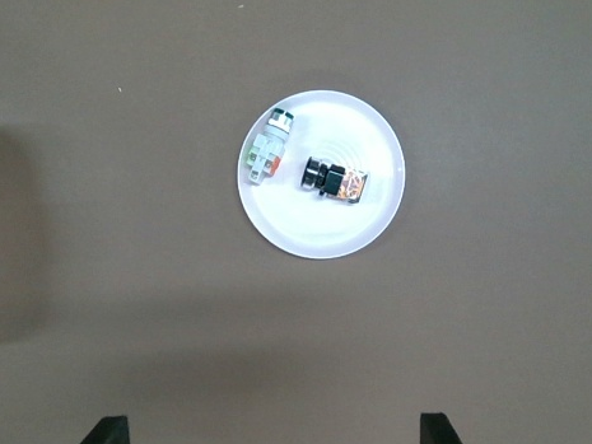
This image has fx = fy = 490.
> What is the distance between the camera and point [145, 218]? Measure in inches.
Roughly 22.6 inches
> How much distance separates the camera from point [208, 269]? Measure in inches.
Roughly 22.4 inches
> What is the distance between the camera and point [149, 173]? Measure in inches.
Roughly 22.5 inches
